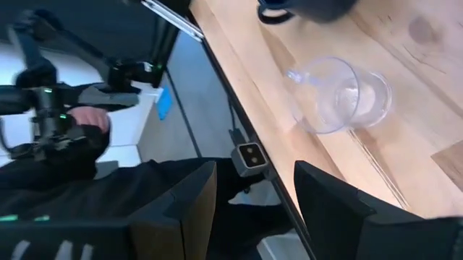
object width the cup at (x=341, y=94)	12.7 centimetres
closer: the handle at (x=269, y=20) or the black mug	The black mug
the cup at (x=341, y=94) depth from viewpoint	28.9 centimetres
